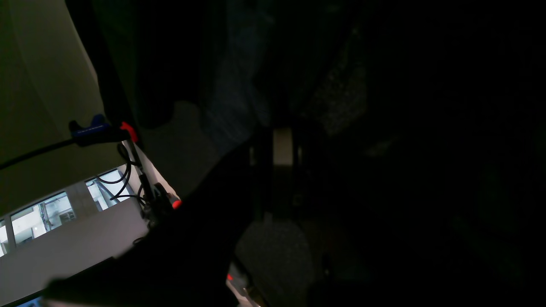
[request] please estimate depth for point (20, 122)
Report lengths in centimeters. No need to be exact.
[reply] 44
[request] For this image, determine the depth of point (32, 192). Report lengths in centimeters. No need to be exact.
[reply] 51
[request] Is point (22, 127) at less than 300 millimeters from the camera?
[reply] No
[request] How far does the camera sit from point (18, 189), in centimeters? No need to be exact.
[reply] 49
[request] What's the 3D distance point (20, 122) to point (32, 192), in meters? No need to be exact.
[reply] 0.17
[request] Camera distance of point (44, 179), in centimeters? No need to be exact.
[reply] 51
